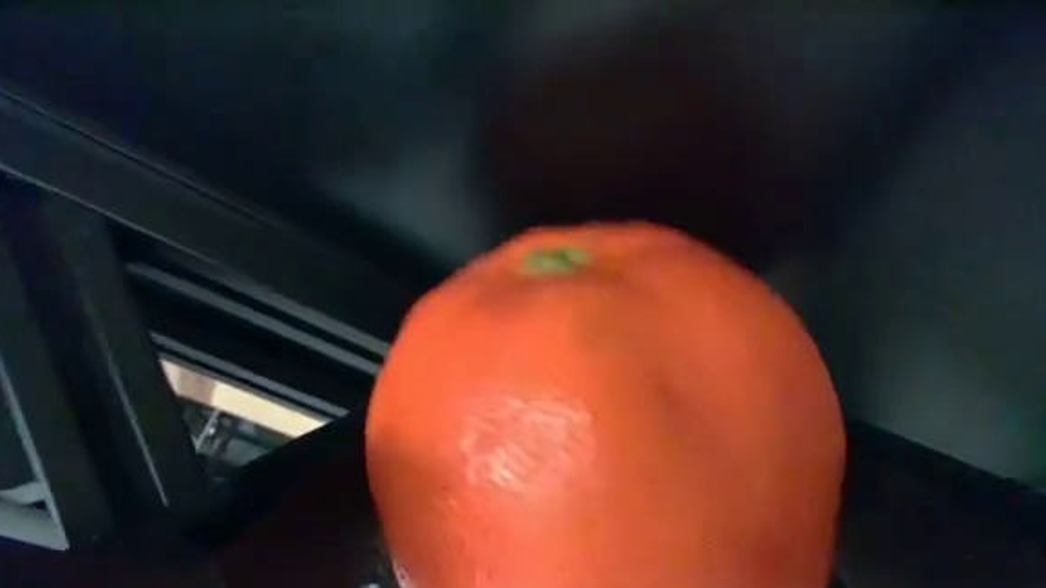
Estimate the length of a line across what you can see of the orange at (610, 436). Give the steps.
Real size: about 6.7 cm
Opposite edges: (368, 436), (844, 436)
Size in the image = 844 - 368 = 476 px
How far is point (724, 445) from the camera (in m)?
0.069
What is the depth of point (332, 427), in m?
0.091
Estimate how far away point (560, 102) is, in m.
0.084
